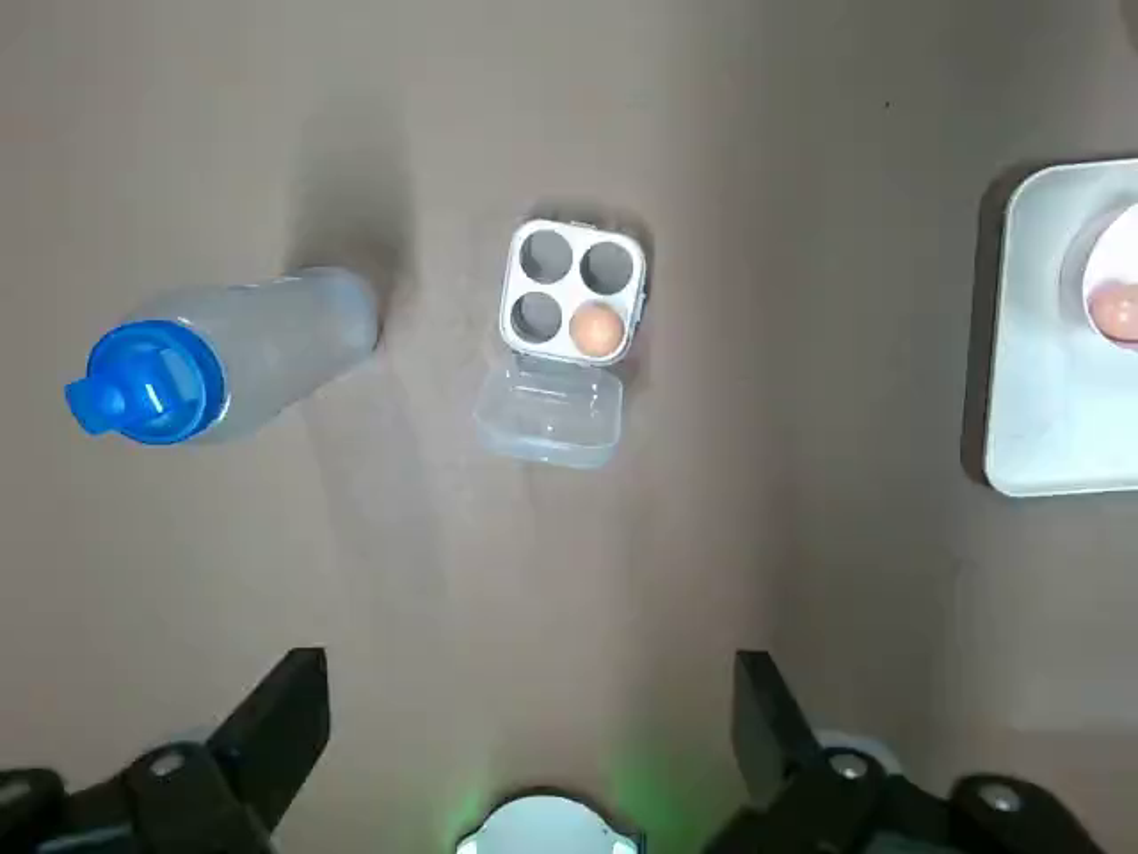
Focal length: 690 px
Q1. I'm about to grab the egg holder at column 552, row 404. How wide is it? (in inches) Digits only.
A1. 3.9

